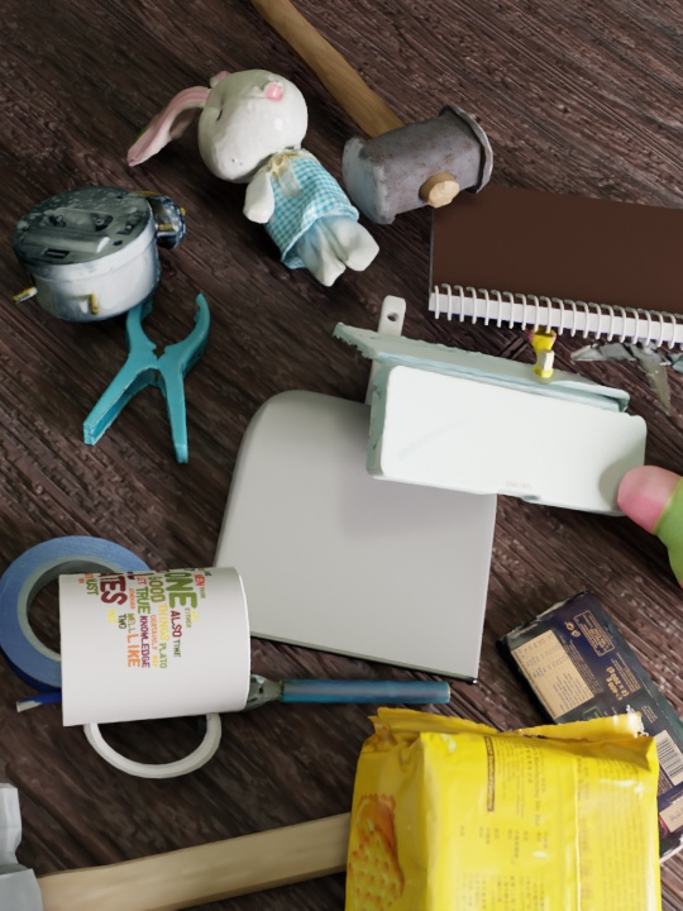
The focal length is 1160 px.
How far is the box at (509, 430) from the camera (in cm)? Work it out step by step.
Edges: (337, 325), (617, 512)
Physical size: about 21.0 cm
Apparent size = sqrt((617 - 337)^2 + (512 - 325)^2) = 337 px
Depth = focal length * physical size / apparent size = 1160 * 21.0 / 337 = 72.3 cm
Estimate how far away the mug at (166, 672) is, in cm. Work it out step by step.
Edges: (154, 571), (154, 779)
Physical size: about 10.6 cm
Apparent size = 779 - 571 = 208 px
Depth = focal length * physical size / apparent size = 1160 * 10.6 / 208 = 59.1 cm
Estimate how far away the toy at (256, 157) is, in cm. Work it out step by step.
Edges: (161, 111), (379, 252)
Physical size: about 17.7 cm
Apparent size = sqrt((379 - 161)^2 + (252 - 111)^2) = 260 px
Depth = focal length * physical size / apparent size = 1160 * 17.7 / 260 = 79.0 cm
